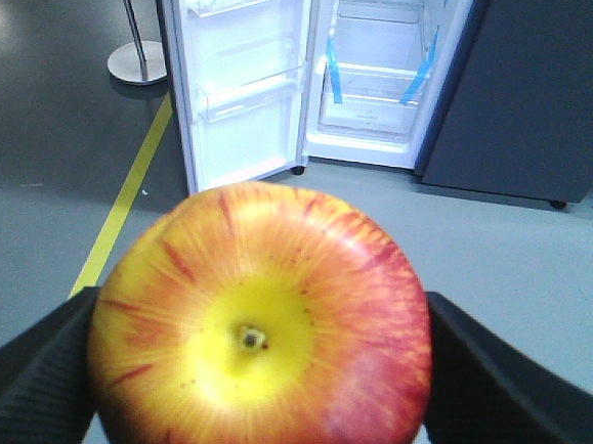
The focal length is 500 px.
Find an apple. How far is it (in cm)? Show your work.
Location: (259, 327)
Edge pixels: (91, 321), (428, 321)
Size in pixels = 428 - 91 = 337 px
Physical size ≈ 6.7 cm
Depth = focal length × physical size / size in pixels = 500 × 6.7 / 337 = 9.9 cm
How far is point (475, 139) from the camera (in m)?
1.424
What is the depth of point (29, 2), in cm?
238.1
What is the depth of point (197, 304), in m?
0.099
